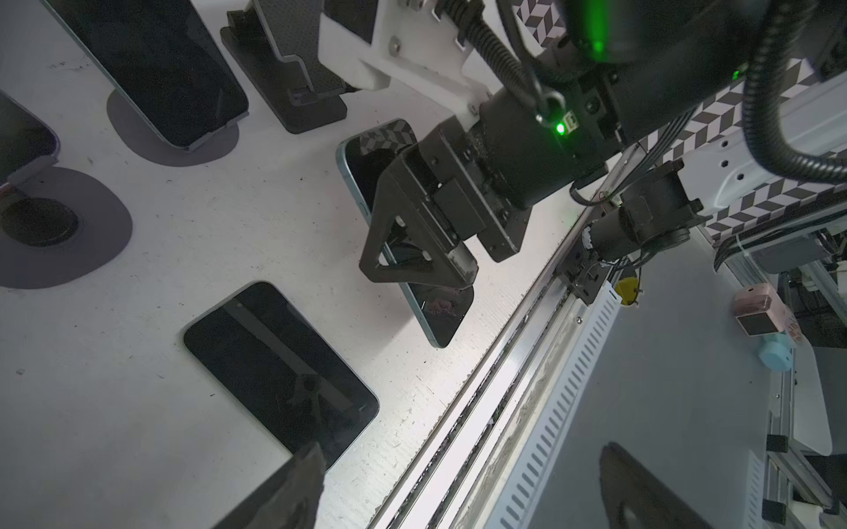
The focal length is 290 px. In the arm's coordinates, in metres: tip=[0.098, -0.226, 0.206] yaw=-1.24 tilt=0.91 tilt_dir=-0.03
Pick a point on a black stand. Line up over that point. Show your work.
Black stand: at (278, 80)
Going straight down, the gripper lands at: (359, 427)
Offset right in the picture ≈ -0.117 m
Offset up in the picture ≈ 0.312 m
Picture right, in the arm's axes = (cos(yaw), sin(yaw)) = (cos(-1.24), sin(-1.24)) = (0.325, -0.946)
Picture up, in the arm's axes = (-sin(yaw), cos(yaw)) = (0.946, 0.325)
Move = offset right · picture right + offset up · picture up = -0.117 · (0.325, -0.946) + 0.312 · (0.946, 0.325) = (0.257, 0.212) m
Goal = tip + move = (0.098, -0.226) + (0.257, 0.212) = (0.355, -0.014) m
Distance to move = √(0.257² + 0.212²) = 0.333 m
Lined up before the move (within 0.02 m)? 0.333 ≥ 0.02, so no
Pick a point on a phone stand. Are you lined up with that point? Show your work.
Phone stand: at (139, 136)
Going straight down, the gripper lands at: (359, 427)
Offset right in the picture ≈ -0.201 m
Offset up in the picture ≈ 0.214 m
Picture right, in the arm's axes = (cos(yaw), sin(yaw)) = (cos(-1.24), sin(-1.24)) = (0.325, -0.946)
Picture up, in the arm's axes = (-sin(yaw), cos(yaw)) = (0.946, 0.325)
Move = offset right · picture right + offset up · picture up = -0.201 · (0.325, -0.946) + 0.214 · (0.946, 0.325) = (0.137, 0.260) m
Goal = tip + move = (0.098, -0.226) + (0.137, 0.260) = (0.235, 0.034) m
Distance to move = √(0.137² + 0.260²) = 0.294 m
Lined up (within 0.02 m)? 0.294 ≥ 0.02, so no
